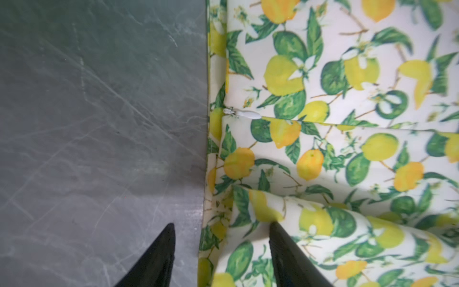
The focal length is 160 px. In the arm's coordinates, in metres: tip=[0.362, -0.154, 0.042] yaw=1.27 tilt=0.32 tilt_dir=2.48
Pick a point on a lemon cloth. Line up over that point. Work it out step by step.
Lemon cloth: at (345, 71)
Spot straight below the gripper: (218, 208)
Offset right in the image ≈ 0.078 m
Offset up in the image ≈ 0.089 m
Image right, in the arm's axes = (cos(yaw), sin(yaw)) = (cos(1.27), sin(1.27)) = (0.296, 0.955)
Image up, in the arm's axes = (-sin(yaw), cos(yaw)) = (-0.955, 0.296)
Move = offset right * image right + offset up * image up = 0.078 * (0.296, 0.955) + 0.089 * (-0.955, 0.296) = (-0.062, 0.101) m
Target = tip + move = (0.362, -0.154) + (-0.062, 0.101) = (0.300, -0.053) m
Length of the move = sqrt((-0.062)^2 + 0.101^2) = 0.119 m
Lined up to begin with (within 0.02 m)? 0.119 >= 0.02, so no
